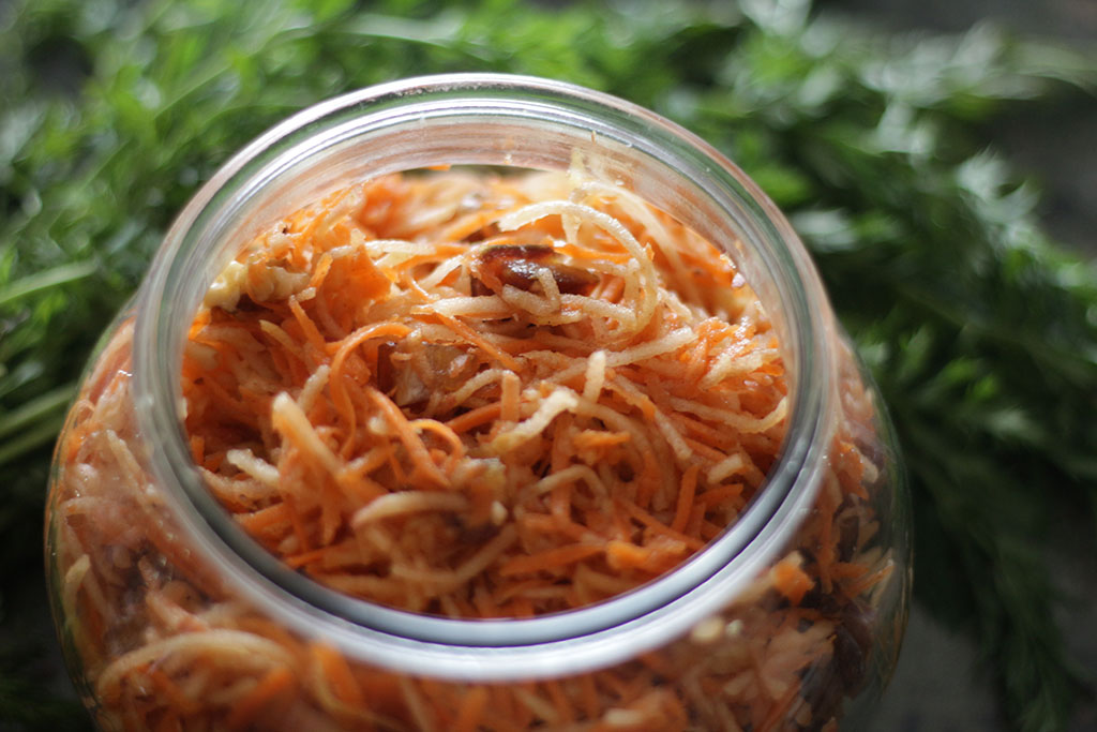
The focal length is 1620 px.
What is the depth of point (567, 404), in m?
0.240
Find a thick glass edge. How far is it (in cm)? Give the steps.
Position in the image: (497, 635)
Edges: (135, 355), (815, 475)
Span in the image = sqrt((815 - 135)^2 + (475 - 355)^2) = 691 px
Actual span: about 9.8 cm
Distance = focal length * actual span / span in the image = 1620 * 9.8 / 691 = 23.0 cm
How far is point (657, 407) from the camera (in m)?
0.252
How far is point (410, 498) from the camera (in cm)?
23.4
